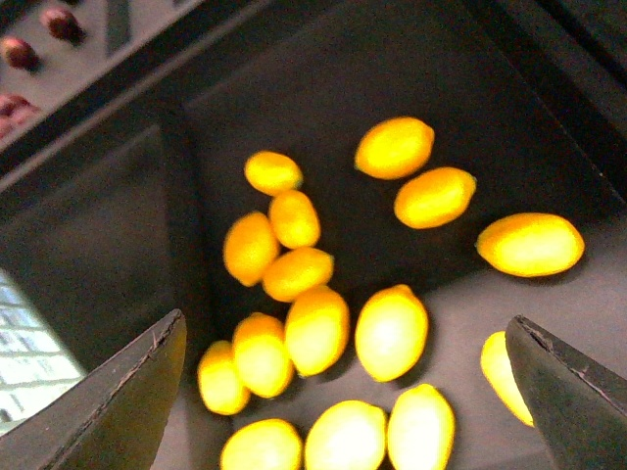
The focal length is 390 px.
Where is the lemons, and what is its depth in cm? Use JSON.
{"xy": [391, 333], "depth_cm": 35.7}
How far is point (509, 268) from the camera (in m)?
0.358
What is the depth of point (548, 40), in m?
0.399
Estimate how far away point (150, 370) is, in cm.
8.0
